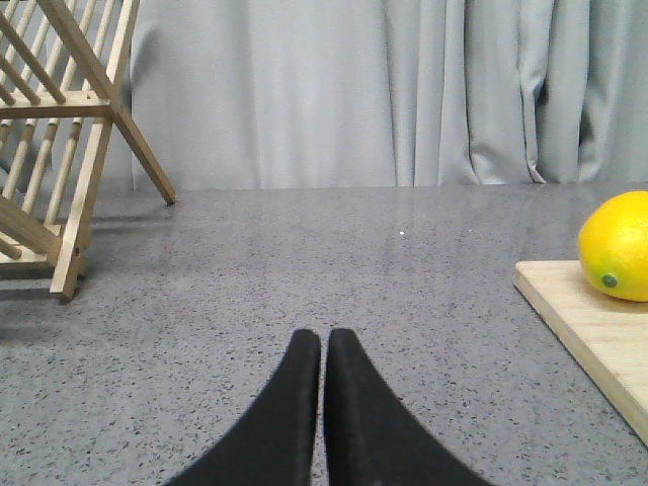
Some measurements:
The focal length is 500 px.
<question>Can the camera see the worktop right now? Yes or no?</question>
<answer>Yes.</answer>
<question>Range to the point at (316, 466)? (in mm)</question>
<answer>224 mm.</answer>
